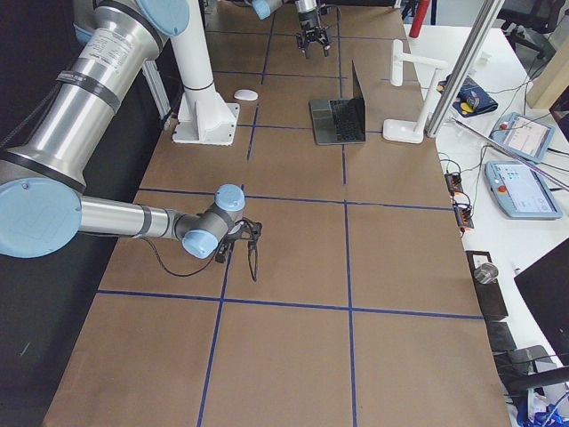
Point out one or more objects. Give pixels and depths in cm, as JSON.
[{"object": "grey open laptop", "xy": [343, 120], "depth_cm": 149.5}, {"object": "black box with metal cylinder", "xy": [484, 272], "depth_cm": 108.3}, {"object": "blue patterned pencil case", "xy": [473, 100], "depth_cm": 170.9}, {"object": "white desk lamp", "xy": [396, 131], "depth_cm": 143.4}, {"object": "aluminium frame post", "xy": [488, 13], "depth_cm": 101.9}, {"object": "metal rod stand", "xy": [559, 181], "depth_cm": 138.8}]
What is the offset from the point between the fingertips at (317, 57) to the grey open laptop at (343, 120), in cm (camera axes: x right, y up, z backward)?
13.4, -21.2, -16.4
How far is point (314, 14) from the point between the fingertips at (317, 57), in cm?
15.8
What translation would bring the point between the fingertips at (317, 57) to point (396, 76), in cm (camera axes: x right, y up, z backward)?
24.6, -15.9, 20.8
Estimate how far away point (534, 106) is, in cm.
171.4
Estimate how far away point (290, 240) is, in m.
1.143
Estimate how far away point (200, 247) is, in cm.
77.4
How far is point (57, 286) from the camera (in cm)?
99.0
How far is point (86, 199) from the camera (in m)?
0.670
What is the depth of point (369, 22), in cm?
203.9
